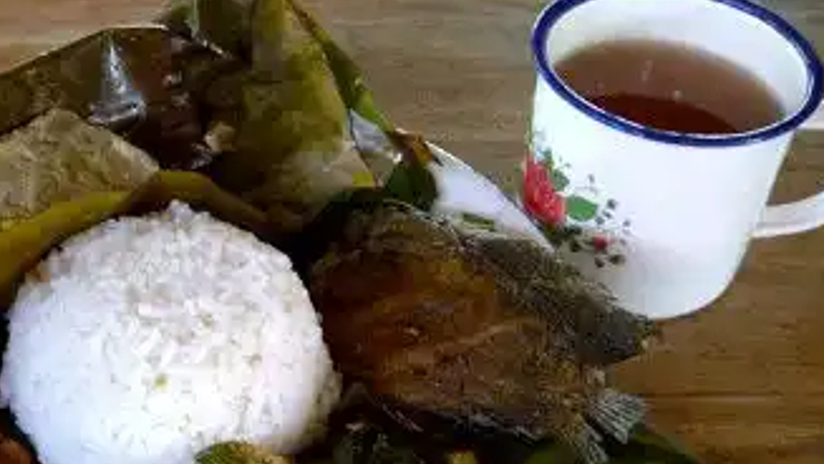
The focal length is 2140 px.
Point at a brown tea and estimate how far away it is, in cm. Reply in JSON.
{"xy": [671, 87], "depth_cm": 68.2}
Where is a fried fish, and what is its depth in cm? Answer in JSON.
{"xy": [477, 329], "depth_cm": 64.0}
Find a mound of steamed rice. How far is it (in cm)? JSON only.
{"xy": [162, 354], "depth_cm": 61.3}
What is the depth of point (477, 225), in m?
0.665
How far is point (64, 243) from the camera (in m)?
0.643
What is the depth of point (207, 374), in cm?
61.2
